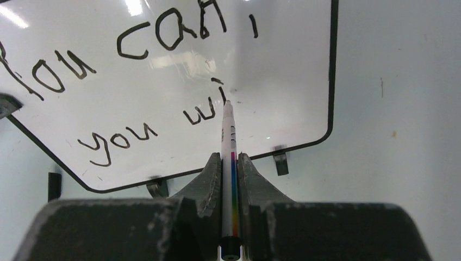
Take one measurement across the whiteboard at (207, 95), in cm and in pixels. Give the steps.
Actual size ~ 28.6 cm
Edges: (12, 95), (332, 95)
Apparent size = 332 - 12 = 320 px
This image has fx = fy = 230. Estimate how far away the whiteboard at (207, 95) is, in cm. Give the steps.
Depth = focal length * actual size / apparent size = 230 * 28.6 / 320 = 20.6 cm
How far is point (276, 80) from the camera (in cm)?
21.0
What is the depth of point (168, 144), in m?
0.251
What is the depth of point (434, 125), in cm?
27.0
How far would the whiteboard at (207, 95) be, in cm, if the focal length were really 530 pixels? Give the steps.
Depth = focal length * actual size / apparent size = 530 * 28.6 / 320 = 47.4 cm
